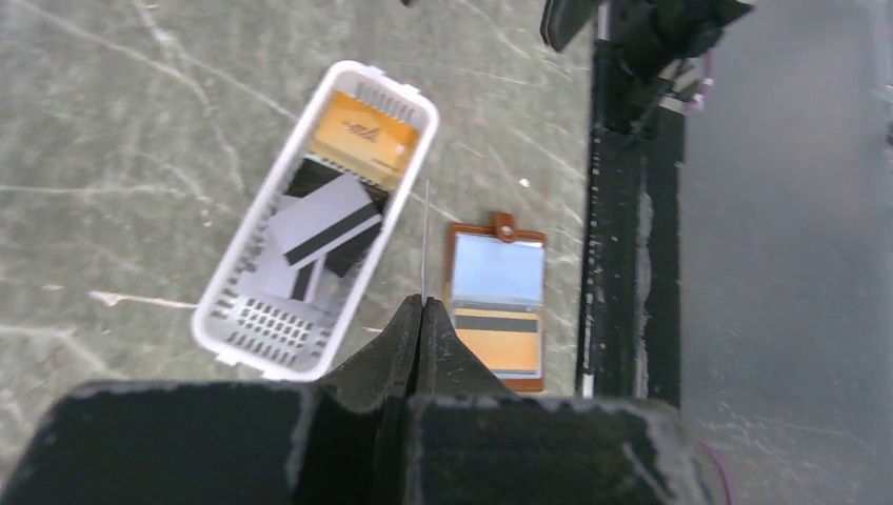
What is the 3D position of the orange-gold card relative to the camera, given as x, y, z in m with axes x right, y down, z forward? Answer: (-0.077, -0.109, 0.421)
